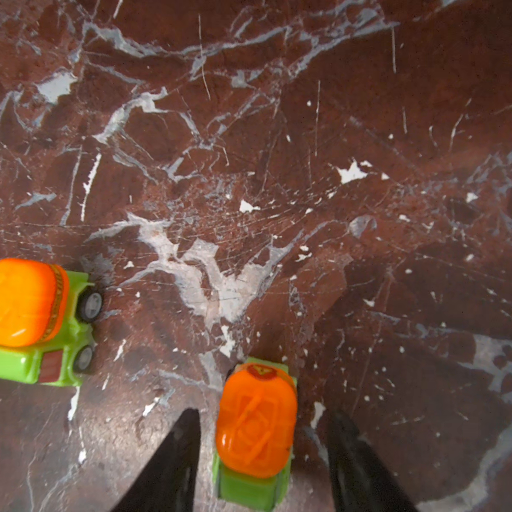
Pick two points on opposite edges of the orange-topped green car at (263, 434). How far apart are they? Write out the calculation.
Actual size ≈ 2.4 cm
Opposite edges: (216, 430), (293, 438)
Size in pixels = √((293 − 216)² + (438 − 430)²) = 77 px
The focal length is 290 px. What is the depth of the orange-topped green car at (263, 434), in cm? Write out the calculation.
Distance from the camera = focal length × actual size / size in pixels = 290 × 2.4 / 77 = 9.0 cm
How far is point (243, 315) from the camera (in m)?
0.13
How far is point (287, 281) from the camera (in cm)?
13.0
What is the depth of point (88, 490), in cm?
12.8
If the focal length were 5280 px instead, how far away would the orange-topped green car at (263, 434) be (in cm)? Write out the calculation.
Distance from the camera = focal length × actual size / size in pixels = 5280 × 2.4 / 77 = 164.6 cm
